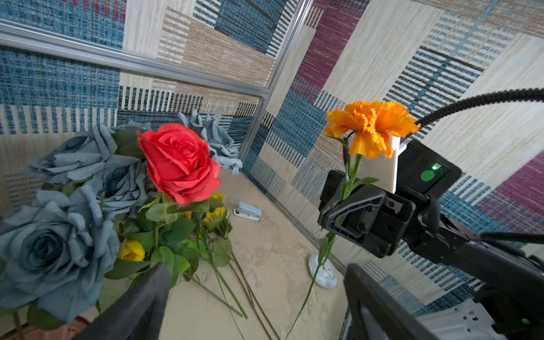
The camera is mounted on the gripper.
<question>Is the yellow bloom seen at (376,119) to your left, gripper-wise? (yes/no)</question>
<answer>No.</answer>
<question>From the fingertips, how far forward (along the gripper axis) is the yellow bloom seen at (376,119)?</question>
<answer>10.6cm.</answer>
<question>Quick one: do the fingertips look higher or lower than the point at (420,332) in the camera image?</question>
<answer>Higher.</answer>
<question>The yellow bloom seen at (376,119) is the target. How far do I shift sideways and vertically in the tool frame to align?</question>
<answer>10.2cm right and 4.5cm up.</answer>
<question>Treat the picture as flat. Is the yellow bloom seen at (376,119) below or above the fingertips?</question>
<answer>Above.</answer>
